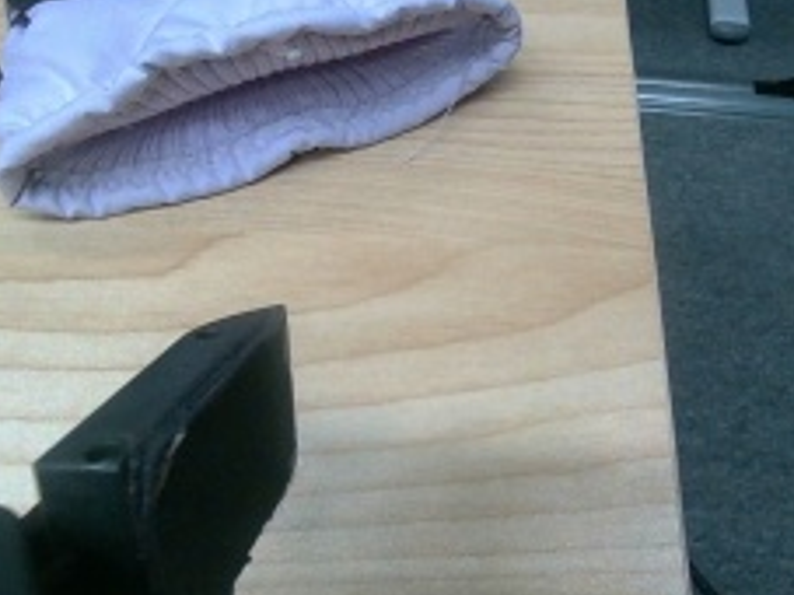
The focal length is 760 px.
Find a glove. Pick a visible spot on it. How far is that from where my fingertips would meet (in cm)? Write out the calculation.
Where the fingertips would meet: at (573, 362), depth: about 11.2 cm
Glove: at (243, 29), depth: about 15.3 cm
Forward = object depth - fingertip depth = 15.3 - 11.2 = 4.1 cm
Right of the fingertips: about -6.3 cm
Down from the fingertips: about -6.5 cm
Straight-line distance = sqrt(forward^2 + right^2 + down^2) = sqrt(4.1^2 + (-6.3)^2 + (-6.5)^2) = 9.9 cm
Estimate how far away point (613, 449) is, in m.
0.132
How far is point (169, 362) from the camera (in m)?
0.081
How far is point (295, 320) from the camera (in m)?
0.149
